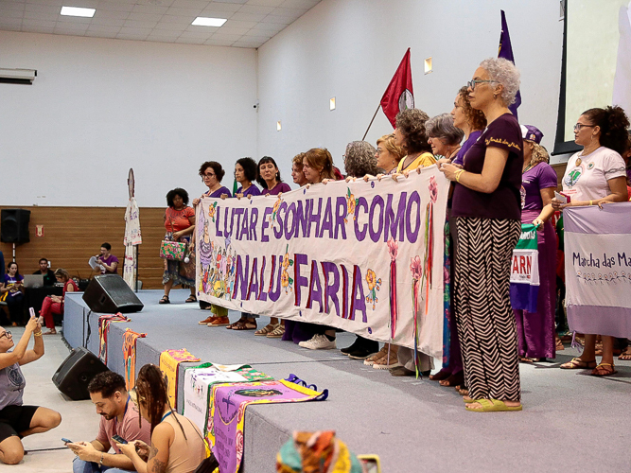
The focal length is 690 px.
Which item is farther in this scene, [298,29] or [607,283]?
[298,29]

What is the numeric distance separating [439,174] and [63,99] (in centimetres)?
1109

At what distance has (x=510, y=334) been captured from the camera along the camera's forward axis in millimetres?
2579

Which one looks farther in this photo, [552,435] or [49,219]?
[49,219]

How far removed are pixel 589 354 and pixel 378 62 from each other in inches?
251

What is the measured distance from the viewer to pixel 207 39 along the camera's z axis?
13015 mm

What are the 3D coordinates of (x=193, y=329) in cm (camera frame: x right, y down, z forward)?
(-95, 72, 534)

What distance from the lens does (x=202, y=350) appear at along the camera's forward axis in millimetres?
4217

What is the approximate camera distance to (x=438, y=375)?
3201 millimetres

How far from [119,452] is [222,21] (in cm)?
986

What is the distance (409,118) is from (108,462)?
2.20 meters

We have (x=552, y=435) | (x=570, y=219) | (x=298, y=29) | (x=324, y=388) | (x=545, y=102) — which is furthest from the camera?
(x=298, y=29)

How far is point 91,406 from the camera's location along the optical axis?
19.0 feet

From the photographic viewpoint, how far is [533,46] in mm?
6411

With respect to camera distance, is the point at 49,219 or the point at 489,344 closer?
the point at 489,344

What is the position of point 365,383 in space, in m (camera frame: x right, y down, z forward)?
(0.23, 0.68, 3.15)

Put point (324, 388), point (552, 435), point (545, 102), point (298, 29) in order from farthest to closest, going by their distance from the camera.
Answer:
1. point (298, 29)
2. point (545, 102)
3. point (324, 388)
4. point (552, 435)

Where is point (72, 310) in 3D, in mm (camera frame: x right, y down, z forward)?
(-2931, 895, 8276)

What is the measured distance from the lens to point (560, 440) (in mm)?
2171

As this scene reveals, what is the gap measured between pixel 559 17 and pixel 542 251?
3.11 meters

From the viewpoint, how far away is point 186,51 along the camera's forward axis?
1335 cm

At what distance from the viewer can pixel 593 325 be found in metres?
3.53

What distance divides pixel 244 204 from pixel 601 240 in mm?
2638
